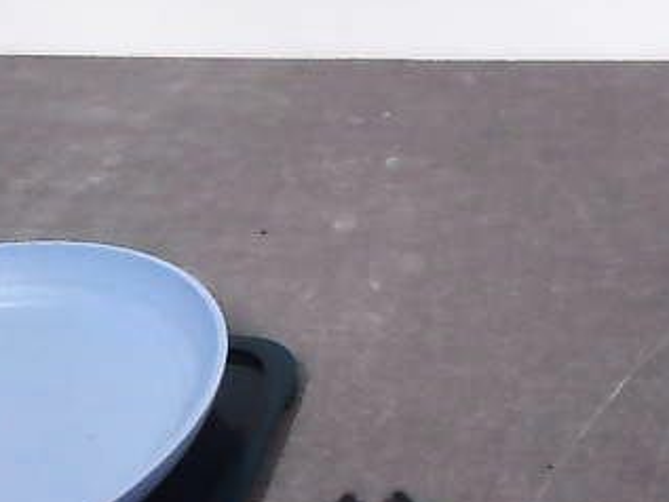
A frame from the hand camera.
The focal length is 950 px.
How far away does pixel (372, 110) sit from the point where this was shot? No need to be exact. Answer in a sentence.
I'd estimate 25 inches.
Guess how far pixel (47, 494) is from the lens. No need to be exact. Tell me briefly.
Around 12 inches.
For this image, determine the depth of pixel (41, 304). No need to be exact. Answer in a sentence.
It's roughly 16 inches from the lens.
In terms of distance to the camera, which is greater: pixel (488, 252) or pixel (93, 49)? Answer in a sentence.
Pixel (93, 49) is the more distant one.
